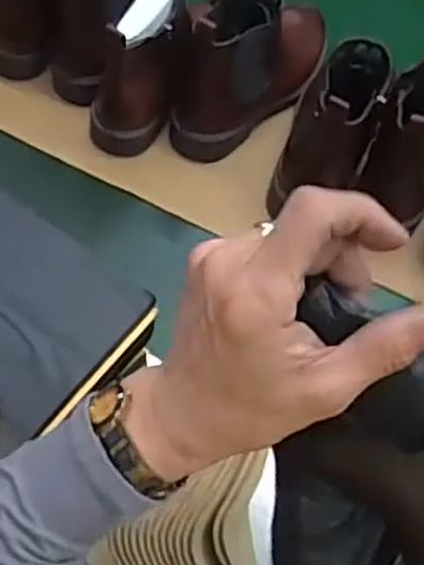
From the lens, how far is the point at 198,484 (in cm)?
49.4

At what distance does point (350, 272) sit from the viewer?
28.2 cm

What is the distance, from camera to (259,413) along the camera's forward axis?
0.27 metres

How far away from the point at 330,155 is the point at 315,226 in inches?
16.39

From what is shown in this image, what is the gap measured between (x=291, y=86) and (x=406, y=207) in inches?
8.18

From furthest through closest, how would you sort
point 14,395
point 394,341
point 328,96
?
point 328,96 > point 14,395 > point 394,341

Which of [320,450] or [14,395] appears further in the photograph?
[14,395]

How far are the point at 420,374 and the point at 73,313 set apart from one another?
10.97 inches

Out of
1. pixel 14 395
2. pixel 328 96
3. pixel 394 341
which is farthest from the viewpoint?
pixel 328 96

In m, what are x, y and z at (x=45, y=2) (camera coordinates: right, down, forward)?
(-0.162, -0.274, 0.704)

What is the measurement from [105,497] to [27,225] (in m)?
0.30

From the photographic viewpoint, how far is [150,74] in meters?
0.70

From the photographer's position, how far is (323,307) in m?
0.28

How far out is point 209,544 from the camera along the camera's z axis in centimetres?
50.0

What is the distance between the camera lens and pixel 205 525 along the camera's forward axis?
0.50m

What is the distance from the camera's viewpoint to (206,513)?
19.54 inches

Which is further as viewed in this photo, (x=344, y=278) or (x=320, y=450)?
(x=320, y=450)

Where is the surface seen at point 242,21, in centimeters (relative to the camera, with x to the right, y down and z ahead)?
(3.0, -25.6, 72.1)

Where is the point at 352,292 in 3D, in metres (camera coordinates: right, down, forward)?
(0.053, 0.004, 0.284)

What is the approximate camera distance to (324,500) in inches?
12.68

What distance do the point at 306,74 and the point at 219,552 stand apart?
52.5 cm

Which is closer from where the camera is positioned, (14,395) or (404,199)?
(14,395)

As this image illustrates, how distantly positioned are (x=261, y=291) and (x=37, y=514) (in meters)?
0.13
